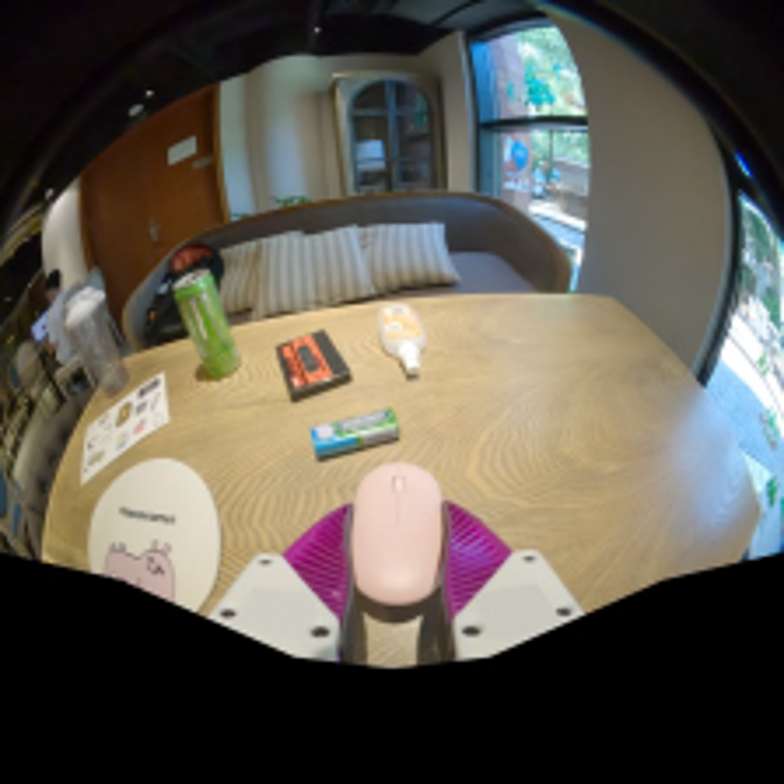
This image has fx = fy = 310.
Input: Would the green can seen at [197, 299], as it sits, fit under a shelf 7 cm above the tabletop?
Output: no
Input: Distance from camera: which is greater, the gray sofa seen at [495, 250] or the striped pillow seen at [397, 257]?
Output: the gray sofa
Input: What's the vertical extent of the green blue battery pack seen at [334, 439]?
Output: 2.3 cm
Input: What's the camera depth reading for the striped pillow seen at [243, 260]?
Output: 114.2 cm
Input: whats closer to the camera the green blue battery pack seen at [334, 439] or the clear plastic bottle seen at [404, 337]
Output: the green blue battery pack
